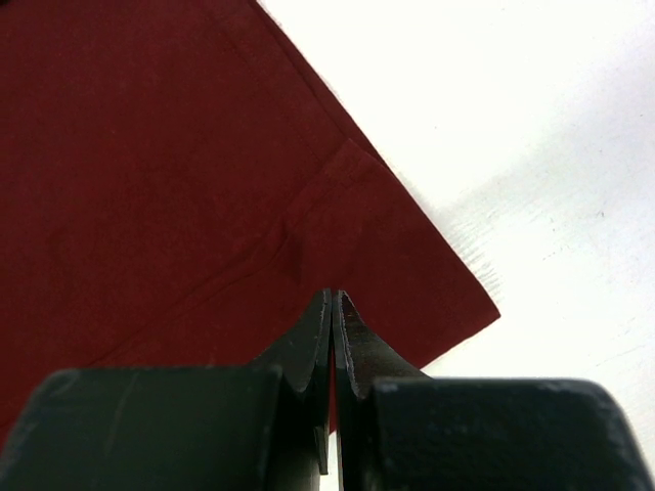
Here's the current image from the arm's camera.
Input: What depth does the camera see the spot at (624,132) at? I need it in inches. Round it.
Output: 8 in
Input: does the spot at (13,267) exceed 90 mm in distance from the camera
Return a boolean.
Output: true
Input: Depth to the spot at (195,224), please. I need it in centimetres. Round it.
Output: 22 cm
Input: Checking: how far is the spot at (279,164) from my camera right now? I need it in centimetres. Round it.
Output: 21 cm
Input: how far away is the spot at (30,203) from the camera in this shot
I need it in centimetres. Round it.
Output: 22 cm
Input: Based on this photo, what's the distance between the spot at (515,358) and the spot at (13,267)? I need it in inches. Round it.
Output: 11 in
